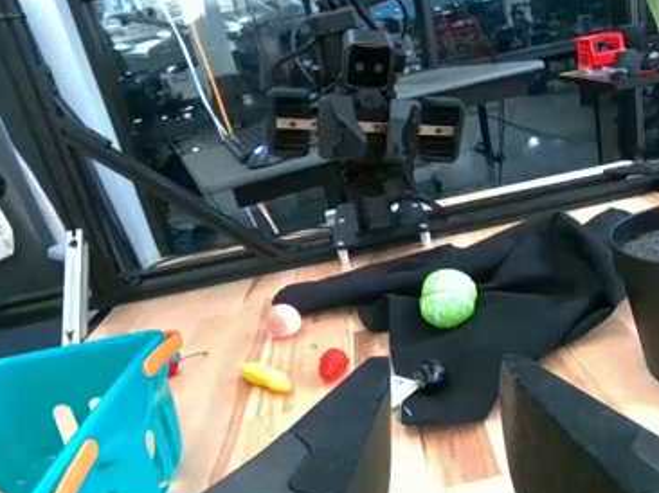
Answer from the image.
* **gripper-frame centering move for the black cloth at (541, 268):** 12 cm to the right, then 12 cm down
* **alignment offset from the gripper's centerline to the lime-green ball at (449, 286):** 3 cm to the right, then 13 cm down
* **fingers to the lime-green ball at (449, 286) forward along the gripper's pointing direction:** 38 cm
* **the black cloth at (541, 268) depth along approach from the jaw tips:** 41 cm
